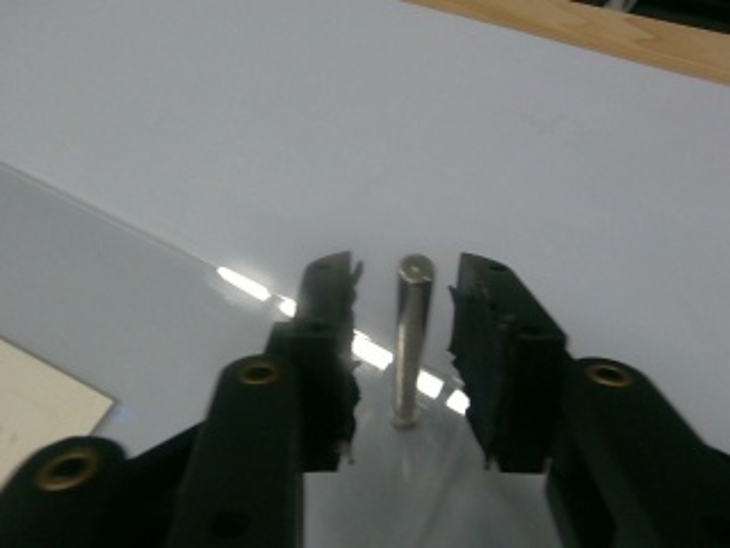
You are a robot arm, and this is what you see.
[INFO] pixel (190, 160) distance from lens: 0.21 meters
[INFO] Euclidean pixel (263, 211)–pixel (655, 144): 0.16 meters
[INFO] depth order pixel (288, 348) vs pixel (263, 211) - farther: Pixel (263, 211)
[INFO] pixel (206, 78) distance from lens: 0.24 meters
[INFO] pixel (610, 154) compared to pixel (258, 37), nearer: Pixel (610, 154)
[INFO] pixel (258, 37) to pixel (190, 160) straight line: 0.10 meters
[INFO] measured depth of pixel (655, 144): 0.20 meters
